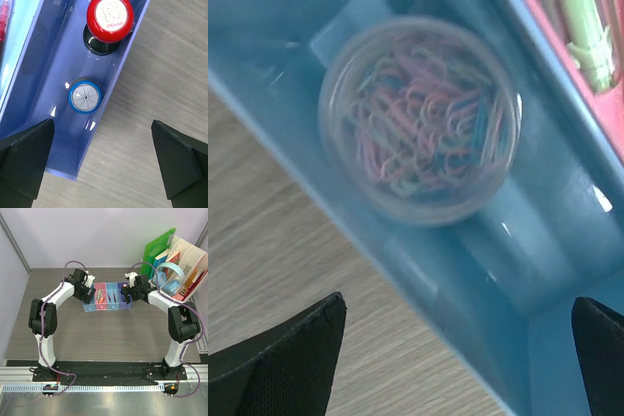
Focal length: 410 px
The lateral move that lines the hand up with the outer light blue tray at x=555, y=345 is 40 mm right.
The range from the camera to the outer light blue tray at x=555, y=345 is 183 mm.
